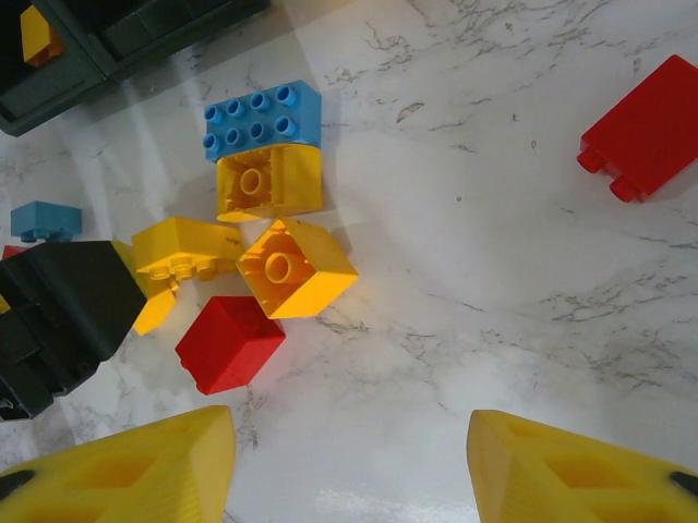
Hit the red cube near (230, 343) from its right side, as seen in the image: would it move toward the picture's middle?
Options: yes | no

no

Using the usual image convention with the origin at the top-left corner, which has a greater row index: the yellow square brick near (267, 180) or the red cube near (230, 343)?
Options: the yellow square brick | the red cube

the red cube

If you crop this photo from the top edge downward, is the red cube near (230, 343) the last of the two to be cut away, compared with the yellow square brick near (267, 180)?
Options: no | yes

yes

